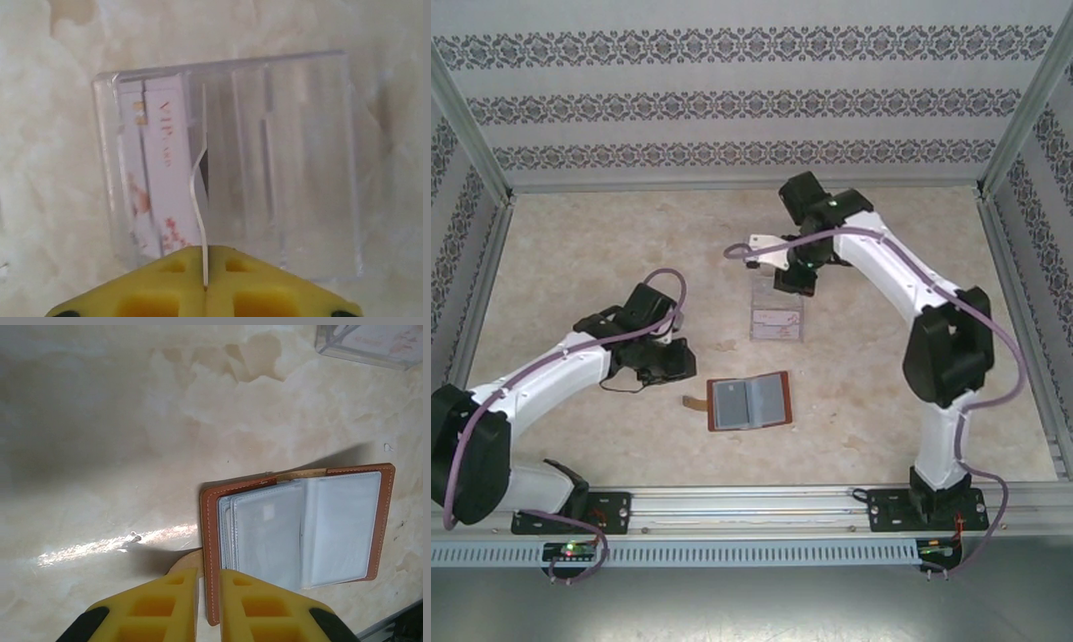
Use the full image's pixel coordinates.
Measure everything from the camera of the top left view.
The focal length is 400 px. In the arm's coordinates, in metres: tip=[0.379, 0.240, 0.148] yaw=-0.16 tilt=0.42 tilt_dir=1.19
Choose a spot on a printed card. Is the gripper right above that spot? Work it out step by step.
Printed card: at (156, 163)
Spot straight below the gripper: (185, 184)
Gap right in the image ≈ -0.014 m
Gap up in the image ≈ 0.010 m
Image right, in the arm's axes = (cos(yaw), sin(yaw)) = (cos(-0.16), sin(-0.16)) = (0.987, -0.159)
Image up, in the arm's axes = (-sin(yaw), cos(yaw)) = (0.159, 0.987)
Move = gap right * image right + gap up * image up = -0.014 * (0.987, -0.159) + 0.010 * (0.159, 0.987) = (-0.012, 0.012) m
Goal = tip + move = (0.379, 0.240) + (-0.012, 0.012) = (0.367, 0.252) m
Distance to move = sqrt((-0.012)^2 + 0.012^2) = 0.017 m
Lined up (within 0.02 m)? 0.017 < 0.02, so yes
